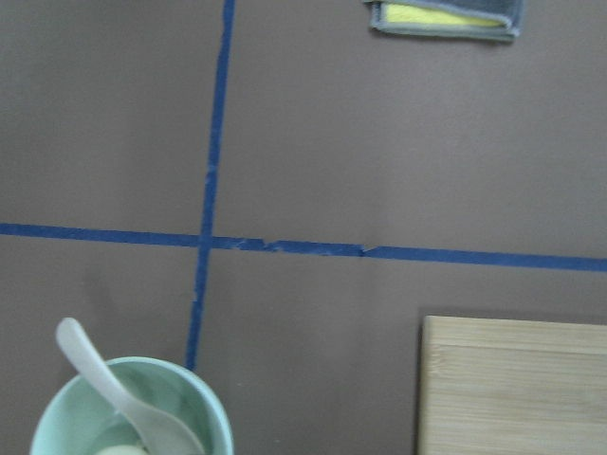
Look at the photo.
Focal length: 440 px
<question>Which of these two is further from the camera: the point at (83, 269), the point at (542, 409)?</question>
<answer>The point at (83, 269), by depth.</answer>
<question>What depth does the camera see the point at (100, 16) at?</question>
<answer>Around 40.1 centimeters.</answer>
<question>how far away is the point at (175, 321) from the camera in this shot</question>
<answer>Depth: 36.1 centimeters.</answer>
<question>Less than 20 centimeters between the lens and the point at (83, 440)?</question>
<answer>No.</answer>
